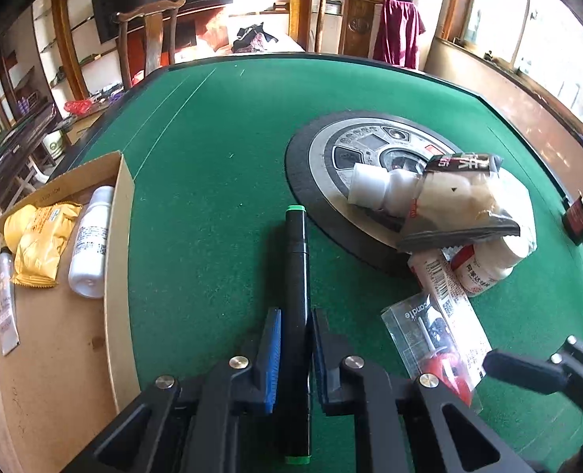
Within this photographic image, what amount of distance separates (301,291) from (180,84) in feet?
1.402

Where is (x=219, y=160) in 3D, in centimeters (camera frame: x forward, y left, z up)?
(20.2, 6.3, 6.8)

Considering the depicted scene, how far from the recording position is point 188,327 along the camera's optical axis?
121mm

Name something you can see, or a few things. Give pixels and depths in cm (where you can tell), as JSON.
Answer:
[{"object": "long black marker", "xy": [295, 271], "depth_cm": 13.0}, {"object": "small dark bottle", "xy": [582, 216]}, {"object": "cardboard box", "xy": [117, 239], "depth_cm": 12.6}, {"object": "small tube", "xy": [7, 303]}, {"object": "yellow snack packet", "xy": [40, 239]}, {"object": "black-topped bag", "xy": [459, 200], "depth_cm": 10.6}]

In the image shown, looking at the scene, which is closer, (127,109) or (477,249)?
(477,249)

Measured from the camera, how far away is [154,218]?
164 mm

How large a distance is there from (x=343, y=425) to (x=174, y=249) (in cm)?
14.7

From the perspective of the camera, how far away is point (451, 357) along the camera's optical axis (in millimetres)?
102

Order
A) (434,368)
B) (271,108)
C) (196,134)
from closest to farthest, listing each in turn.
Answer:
(434,368), (196,134), (271,108)

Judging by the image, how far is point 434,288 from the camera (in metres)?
0.118

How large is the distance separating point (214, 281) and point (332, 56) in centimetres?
52.6

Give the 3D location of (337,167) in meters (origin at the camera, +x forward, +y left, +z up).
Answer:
(0.196, -0.038, 0.058)

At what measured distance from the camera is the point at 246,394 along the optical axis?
6.4cm

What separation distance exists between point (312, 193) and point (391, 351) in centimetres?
12.1

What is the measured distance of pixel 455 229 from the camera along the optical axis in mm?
109

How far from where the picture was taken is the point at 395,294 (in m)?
0.135

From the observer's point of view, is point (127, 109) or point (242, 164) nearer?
point (242, 164)

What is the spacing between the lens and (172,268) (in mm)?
141
